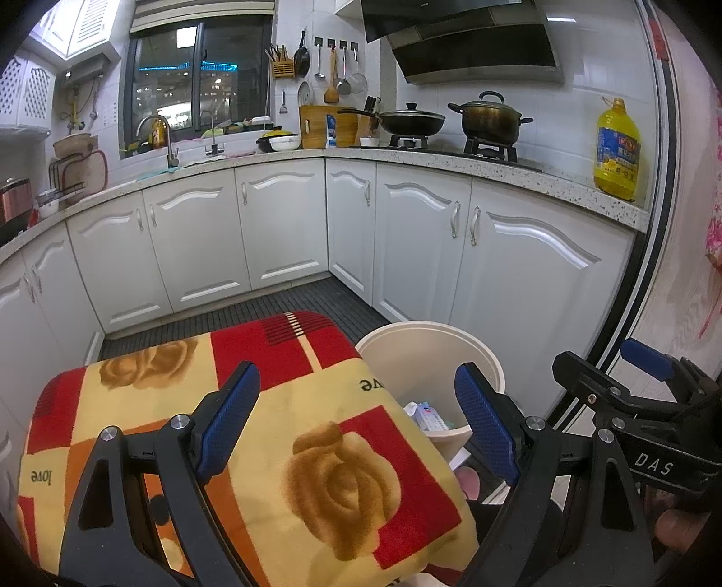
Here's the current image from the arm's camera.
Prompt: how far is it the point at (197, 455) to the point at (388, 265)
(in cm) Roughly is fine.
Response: 108 centimetres.

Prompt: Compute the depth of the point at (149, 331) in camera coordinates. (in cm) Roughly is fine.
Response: 118 centimetres.

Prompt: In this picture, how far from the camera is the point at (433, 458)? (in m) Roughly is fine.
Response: 0.24 metres.

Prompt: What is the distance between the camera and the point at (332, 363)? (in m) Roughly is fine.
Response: 0.35 metres.

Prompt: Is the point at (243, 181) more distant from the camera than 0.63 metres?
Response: Yes.

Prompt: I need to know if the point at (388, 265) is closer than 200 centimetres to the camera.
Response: Yes.

